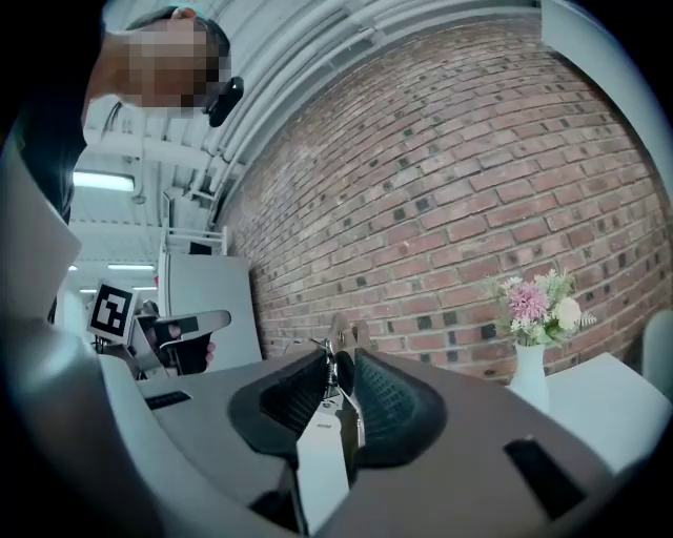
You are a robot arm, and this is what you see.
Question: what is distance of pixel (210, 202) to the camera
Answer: About 171.0 cm from the camera.

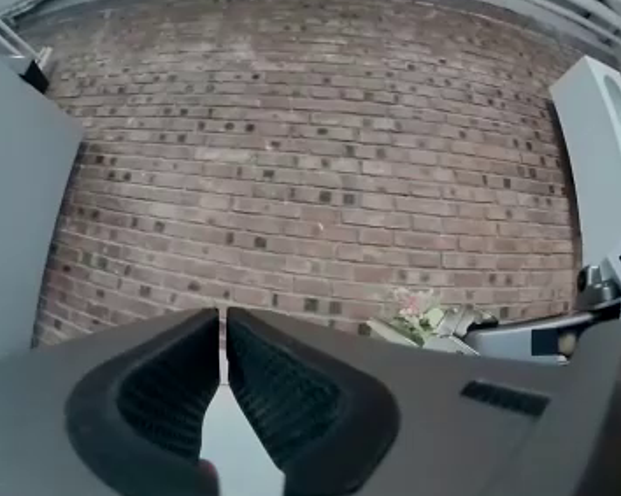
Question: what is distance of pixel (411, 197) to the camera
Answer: About 98.6 cm from the camera.

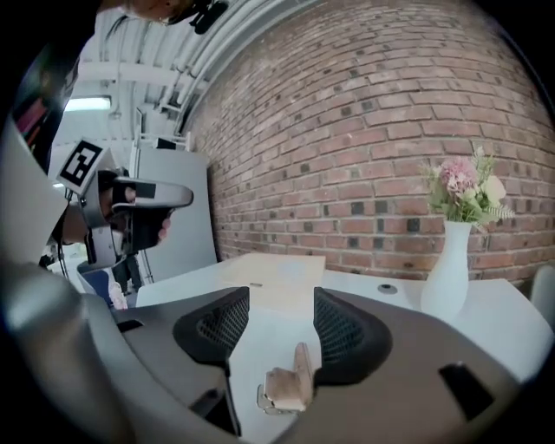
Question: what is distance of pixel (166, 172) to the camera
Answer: About 70.9 cm from the camera.

